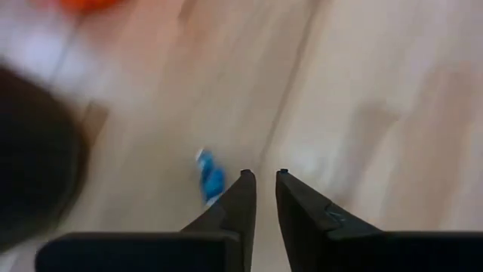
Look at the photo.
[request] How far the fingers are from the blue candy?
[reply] 3.3 inches
